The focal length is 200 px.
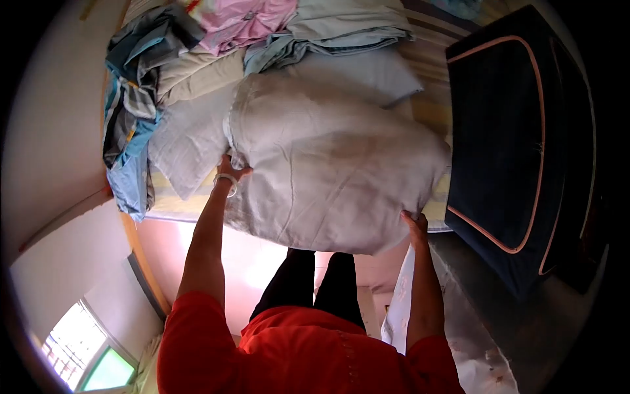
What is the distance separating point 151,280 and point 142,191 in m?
1.477

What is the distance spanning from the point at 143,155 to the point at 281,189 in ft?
1.632

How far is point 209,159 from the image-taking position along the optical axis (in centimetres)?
52.8

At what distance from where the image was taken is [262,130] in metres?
0.411

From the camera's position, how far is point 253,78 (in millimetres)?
378

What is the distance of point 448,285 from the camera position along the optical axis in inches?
22.12

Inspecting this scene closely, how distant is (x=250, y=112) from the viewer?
0.376m

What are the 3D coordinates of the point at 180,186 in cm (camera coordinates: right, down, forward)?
(-40.1, -2.0, 54.2)

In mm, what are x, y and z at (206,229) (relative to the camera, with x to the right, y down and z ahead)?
(-186, 69, 332)

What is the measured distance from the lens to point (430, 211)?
0.568 metres

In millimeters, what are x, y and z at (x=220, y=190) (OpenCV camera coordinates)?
(-197, -4, 426)

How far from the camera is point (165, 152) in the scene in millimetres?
526

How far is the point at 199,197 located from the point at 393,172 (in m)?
0.611

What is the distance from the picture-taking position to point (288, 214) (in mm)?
557

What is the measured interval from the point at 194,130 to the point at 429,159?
0.659 m

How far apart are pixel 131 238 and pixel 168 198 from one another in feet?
4.590

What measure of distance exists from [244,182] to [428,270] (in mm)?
528

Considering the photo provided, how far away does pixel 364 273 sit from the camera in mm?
1198
